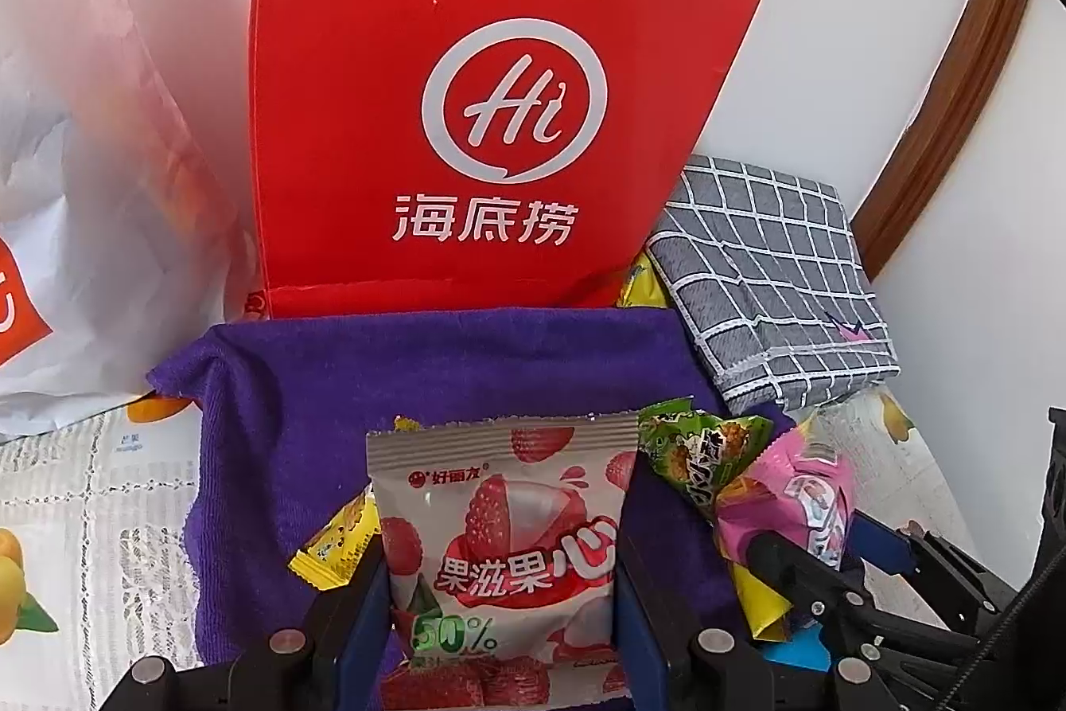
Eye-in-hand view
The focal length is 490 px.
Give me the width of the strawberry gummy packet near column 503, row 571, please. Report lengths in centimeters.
4.8
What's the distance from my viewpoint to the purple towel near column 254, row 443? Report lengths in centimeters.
21.4
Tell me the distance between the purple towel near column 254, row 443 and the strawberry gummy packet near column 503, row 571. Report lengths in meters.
0.167
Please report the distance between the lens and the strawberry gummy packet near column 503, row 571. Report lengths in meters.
0.097
